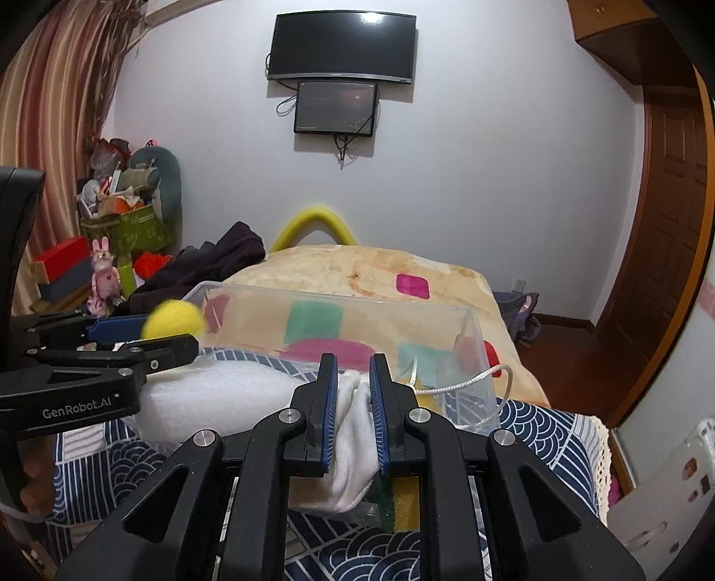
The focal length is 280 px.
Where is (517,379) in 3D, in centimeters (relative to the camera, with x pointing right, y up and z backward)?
(31.5, -15.4, -43.3)

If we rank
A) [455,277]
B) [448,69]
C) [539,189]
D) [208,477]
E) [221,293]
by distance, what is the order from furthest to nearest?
[539,189] > [448,69] > [455,277] > [221,293] > [208,477]

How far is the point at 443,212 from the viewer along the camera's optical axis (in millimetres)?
1352

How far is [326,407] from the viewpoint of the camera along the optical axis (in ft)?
0.28

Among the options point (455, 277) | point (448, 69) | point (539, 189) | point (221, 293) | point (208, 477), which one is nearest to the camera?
point (208, 477)

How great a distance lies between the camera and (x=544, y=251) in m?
1.36

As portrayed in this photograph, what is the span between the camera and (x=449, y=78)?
3.258 ft

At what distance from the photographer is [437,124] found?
1127 mm

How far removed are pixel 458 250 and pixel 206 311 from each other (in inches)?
56.64

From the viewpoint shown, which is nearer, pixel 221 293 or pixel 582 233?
pixel 221 293

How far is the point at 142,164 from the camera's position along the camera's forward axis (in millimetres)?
1177

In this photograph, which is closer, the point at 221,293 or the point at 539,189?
the point at 221,293

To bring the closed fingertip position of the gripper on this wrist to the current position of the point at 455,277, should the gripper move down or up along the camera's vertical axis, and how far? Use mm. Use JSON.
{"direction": "up", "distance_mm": 92}

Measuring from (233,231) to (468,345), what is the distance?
80.4cm

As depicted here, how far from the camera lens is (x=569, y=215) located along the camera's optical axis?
4.029 feet

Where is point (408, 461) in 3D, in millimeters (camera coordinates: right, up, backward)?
(16, -44, -63)

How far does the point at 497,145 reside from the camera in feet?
3.71

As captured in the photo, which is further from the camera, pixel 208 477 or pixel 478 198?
pixel 478 198

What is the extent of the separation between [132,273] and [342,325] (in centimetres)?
95.5

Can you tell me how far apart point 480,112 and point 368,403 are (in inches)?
59.80

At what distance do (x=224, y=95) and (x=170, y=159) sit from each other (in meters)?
0.48

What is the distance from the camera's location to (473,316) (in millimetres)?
197

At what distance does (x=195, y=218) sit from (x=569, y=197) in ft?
7.49

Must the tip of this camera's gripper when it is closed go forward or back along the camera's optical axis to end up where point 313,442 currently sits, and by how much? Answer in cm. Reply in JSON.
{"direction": "back", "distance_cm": 6.0}

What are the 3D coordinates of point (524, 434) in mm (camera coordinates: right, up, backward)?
(141, -110, -169)

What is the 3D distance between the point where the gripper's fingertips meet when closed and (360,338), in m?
0.11

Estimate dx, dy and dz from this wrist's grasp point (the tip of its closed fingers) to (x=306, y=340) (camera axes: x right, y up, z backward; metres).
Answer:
(-0.039, -0.002, -0.115)
